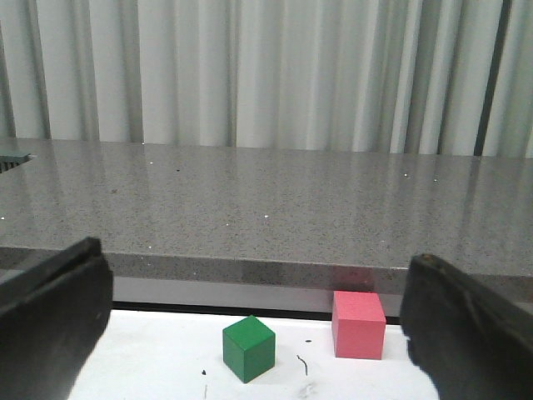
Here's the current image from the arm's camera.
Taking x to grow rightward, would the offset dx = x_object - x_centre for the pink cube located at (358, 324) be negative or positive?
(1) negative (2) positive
2
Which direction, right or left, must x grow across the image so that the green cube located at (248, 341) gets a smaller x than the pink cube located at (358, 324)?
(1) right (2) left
1
